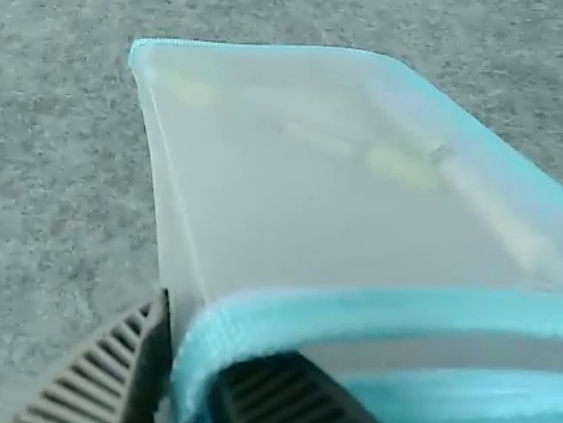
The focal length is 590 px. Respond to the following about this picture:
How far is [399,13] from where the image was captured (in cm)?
32.6

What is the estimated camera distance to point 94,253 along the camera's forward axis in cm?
22.3

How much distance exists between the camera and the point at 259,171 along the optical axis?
216 mm

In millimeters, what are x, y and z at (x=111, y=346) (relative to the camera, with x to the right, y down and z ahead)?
(-32, 25, 108)

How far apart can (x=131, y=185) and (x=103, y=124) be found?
0.127 feet

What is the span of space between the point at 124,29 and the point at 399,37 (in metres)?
0.144

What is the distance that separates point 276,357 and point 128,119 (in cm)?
18.7

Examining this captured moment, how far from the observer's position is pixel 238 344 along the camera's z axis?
0.099m

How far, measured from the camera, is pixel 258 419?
90 millimetres

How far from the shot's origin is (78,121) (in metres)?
0.262

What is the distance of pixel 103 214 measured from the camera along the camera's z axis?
23.4cm

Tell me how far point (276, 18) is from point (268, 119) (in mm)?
106

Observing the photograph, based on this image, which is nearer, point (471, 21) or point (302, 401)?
point (302, 401)

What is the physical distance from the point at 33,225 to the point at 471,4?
9.92 inches

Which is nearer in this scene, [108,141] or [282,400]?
[282,400]

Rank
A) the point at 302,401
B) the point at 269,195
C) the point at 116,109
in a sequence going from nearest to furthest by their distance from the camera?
the point at 302,401 < the point at 269,195 < the point at 116,109

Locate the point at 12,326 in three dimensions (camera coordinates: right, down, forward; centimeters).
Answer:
(-9.6, 4.1, 20.3)

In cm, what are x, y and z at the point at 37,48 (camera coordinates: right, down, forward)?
(-12.3, -8.2, 29.0)

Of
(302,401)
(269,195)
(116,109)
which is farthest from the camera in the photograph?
(116,109)

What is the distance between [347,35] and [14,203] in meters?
0.187

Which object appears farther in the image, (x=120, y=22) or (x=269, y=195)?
(x=120, y=22)

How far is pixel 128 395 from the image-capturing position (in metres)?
0.095

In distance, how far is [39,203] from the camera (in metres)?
0.234
